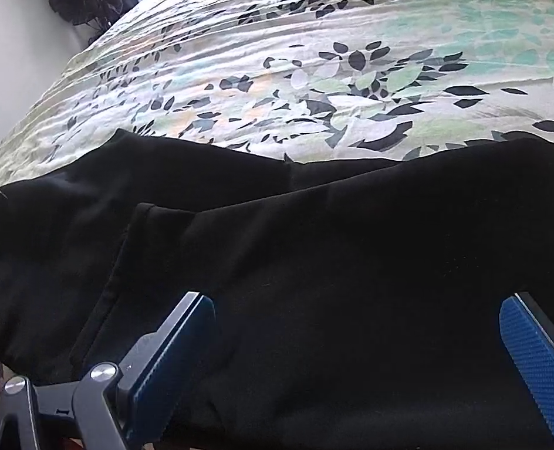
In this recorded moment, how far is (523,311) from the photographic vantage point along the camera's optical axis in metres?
0.086

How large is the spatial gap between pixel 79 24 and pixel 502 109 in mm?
2876

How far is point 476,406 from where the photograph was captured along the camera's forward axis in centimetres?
12.3

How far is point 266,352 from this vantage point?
173 millimetres

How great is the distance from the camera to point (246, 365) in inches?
6.85

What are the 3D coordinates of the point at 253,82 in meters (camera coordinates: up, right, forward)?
(0.164, -0.032, 0.400)

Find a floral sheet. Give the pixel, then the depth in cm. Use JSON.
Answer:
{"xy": [468, 73], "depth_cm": 29.2}

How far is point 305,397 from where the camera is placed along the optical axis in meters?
0.156

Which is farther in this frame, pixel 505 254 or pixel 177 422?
pixel 177 422

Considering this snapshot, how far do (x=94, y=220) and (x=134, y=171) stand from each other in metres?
0.056

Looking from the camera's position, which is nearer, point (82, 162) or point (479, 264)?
point (479, 264)

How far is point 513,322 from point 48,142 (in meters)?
0.702

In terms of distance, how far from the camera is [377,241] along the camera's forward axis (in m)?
0.178

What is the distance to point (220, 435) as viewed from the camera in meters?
0.163

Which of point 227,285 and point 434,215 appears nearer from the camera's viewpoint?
point 434,215

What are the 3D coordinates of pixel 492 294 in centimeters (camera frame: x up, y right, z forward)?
(-3.4, 9.8, 14.5)

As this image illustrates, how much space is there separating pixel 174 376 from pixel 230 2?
2.677ft

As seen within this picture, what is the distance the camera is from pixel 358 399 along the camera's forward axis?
148 millimetres
